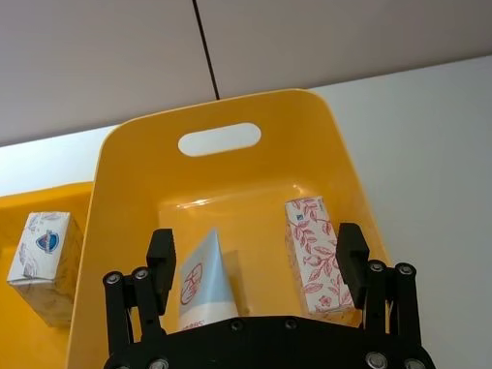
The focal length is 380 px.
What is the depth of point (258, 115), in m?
0.358
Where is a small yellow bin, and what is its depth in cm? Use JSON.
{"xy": [151, 186], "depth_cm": 40.7}
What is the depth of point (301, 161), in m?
0.400
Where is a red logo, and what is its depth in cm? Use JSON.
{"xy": [194, 278], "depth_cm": 32.9}
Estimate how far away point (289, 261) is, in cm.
37.1
